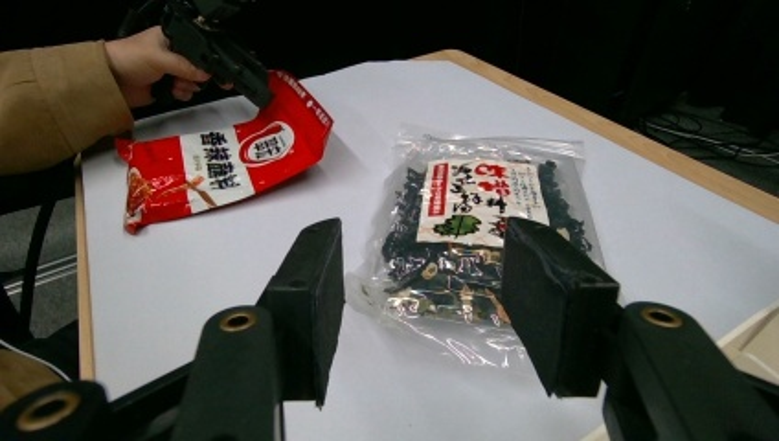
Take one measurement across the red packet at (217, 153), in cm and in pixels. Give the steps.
Actual size ≈ 19.7 cm
Edges: (128, 193), (319, 108)
Size in pixels = sqrt((319 - 128)^2 + (193 - 108)^2) = 209 px
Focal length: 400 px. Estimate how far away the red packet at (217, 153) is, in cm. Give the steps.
Depth = focal length * actual size / size in pixels = 400 * 19.7 / 209 = 37.7 cm
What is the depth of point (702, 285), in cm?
29.0
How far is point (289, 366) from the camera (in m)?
0.074
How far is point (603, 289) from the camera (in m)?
0.070
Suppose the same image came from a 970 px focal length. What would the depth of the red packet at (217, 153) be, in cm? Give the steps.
Depth = focal length * actual size / size in pixels = 970 * 19.7 / 209 = 91.4 cm
